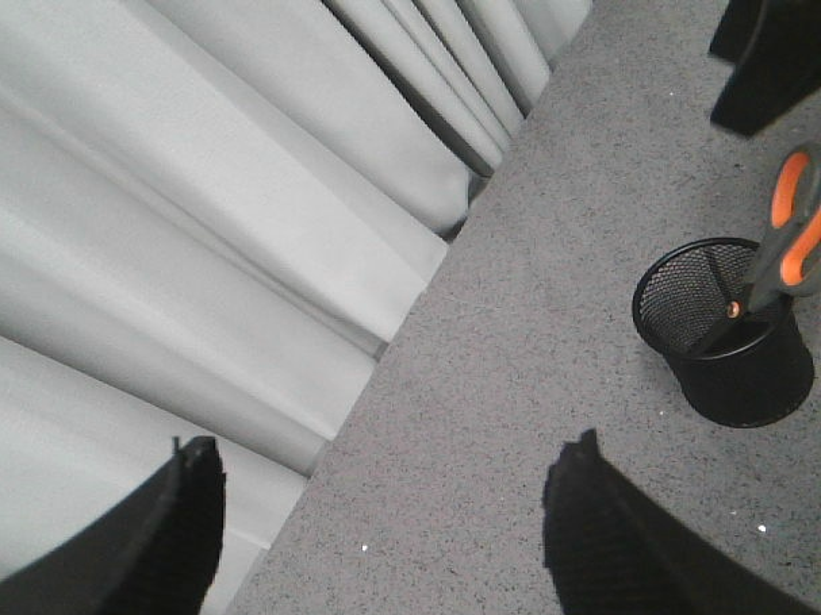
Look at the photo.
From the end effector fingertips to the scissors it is 31.9 centimetres.
